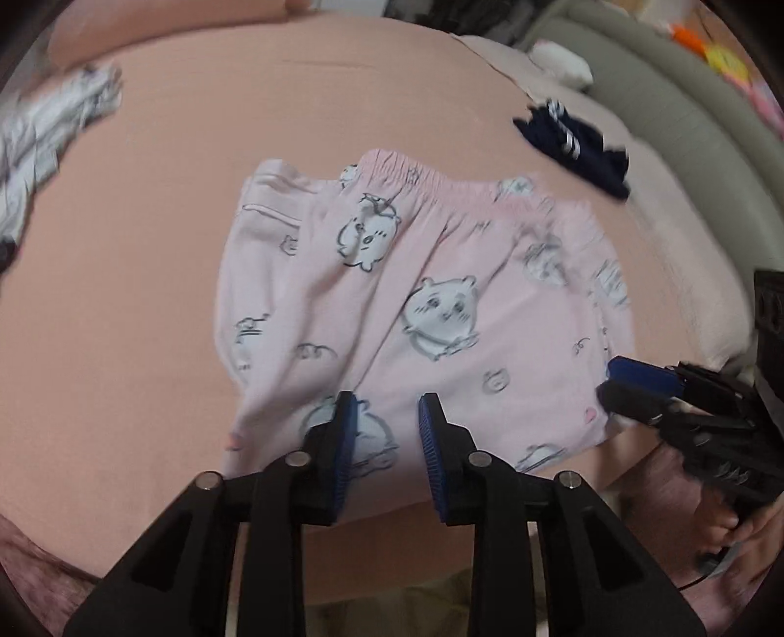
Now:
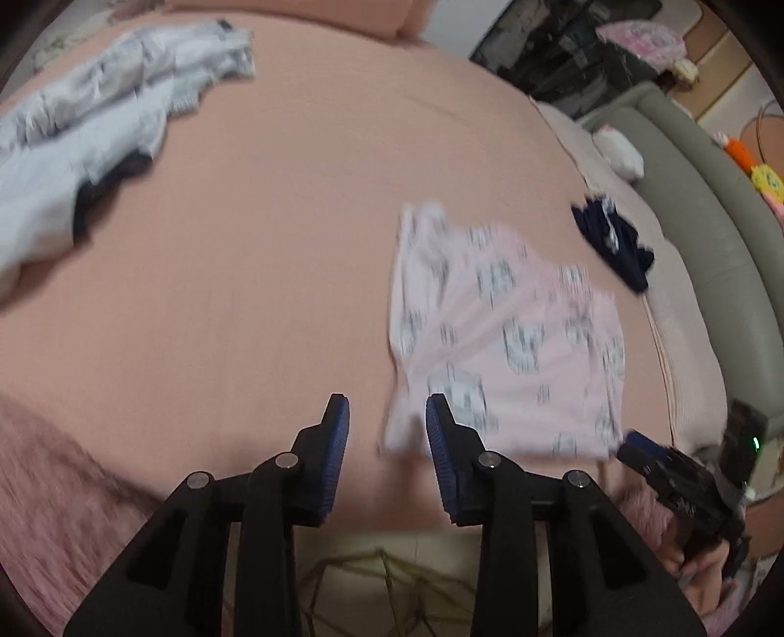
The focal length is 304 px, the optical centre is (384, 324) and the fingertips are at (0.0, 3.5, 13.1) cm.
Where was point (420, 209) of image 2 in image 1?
[255, 172]
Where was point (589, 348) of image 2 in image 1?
[566, 281]
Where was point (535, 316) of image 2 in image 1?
[457, 264]
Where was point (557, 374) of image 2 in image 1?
[517, 336]
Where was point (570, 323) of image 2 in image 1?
[528, 253]
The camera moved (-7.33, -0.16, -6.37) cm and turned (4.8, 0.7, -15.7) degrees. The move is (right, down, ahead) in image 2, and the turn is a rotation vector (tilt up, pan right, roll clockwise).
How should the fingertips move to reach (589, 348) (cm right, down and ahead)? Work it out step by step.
Same point in image 1: (566, 281)
Lens distortion: too large to triangulate
Depth: about 22.6 cm
Right of the camera: about 18.3 cm
Down from the camera: about 2.1 cm
Offset = (right, down, depth) - fingertips = (18.3, 2.1, 22.6) - (0.0, 3.5, 13.1) = (18.3, -1.4, 9.5) cm
Would closing now pinch that exact spot? no
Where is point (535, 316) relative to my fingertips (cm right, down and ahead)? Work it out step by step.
Same point in image 1: (457, 264)
Lens distortion: too large to triangulate
Depth: about 21.3 cm
Right of the camera: about 11.6 cm
Down from the camera: about -0.6 cm
Offset = (right, down, depth) - fingertips = (11.6, -0.6, 21.3) - (0.0, 3.5, 13.1) = (11.6, -4.1, 8.2) cm
Would closing now pinch that exact spot? no
